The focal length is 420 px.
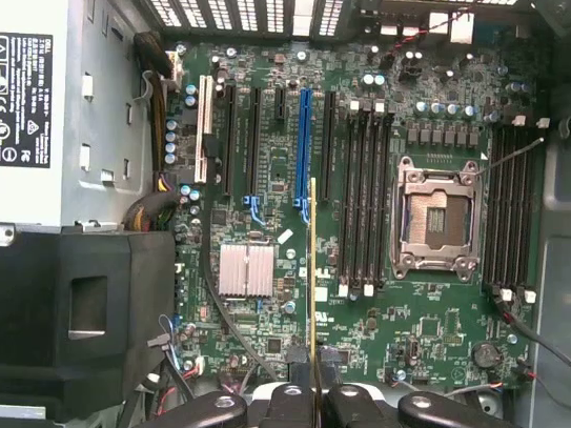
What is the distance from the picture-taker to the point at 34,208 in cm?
20.4

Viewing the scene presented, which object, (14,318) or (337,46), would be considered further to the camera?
(337,46)

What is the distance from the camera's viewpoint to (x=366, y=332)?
349 millimetres

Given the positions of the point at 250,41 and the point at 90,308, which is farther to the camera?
the point at 250,41

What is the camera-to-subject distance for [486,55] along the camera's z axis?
35.0 centimetres

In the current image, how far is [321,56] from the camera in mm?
351

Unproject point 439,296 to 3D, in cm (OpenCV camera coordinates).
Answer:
(13.2, 7.0, 34.9)

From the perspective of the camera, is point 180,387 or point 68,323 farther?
point 180,387

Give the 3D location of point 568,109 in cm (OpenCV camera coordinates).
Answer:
(22.7, -8.4, 33.0)

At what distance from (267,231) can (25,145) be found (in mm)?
190

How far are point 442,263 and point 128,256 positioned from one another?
248 millimetres

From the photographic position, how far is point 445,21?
311 millimetres

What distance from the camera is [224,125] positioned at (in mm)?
343

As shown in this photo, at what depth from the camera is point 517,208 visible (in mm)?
348

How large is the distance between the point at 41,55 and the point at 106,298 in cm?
12.6

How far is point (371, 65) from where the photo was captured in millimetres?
351

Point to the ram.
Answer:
(313, 269)

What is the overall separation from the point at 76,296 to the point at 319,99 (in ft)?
0.781

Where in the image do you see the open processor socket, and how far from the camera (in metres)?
[437,220], 0.347 metres

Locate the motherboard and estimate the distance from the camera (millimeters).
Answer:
(270, 331), 348 millimeters
